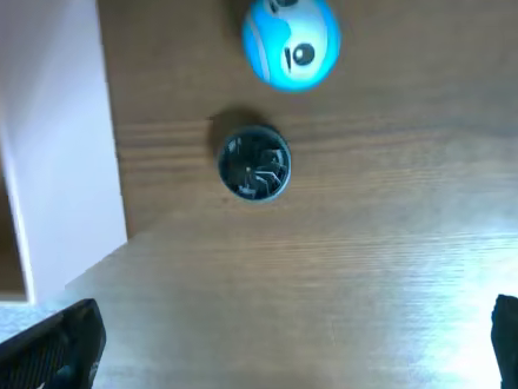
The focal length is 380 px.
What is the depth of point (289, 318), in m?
0.311
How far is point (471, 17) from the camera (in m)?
0.252
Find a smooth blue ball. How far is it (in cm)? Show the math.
Position in the image: (289, 32)
Opposite edges: (248, 60), (333, 17)
Apparent size = √((333 − 248)² + (60 − 17)²) = 95 px
Physical size ≈ 5.5 cm
Distance = focal length × physical size / apparent size = 380 × 5.5 / 95 = 22.0 cm
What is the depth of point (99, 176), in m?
0.280
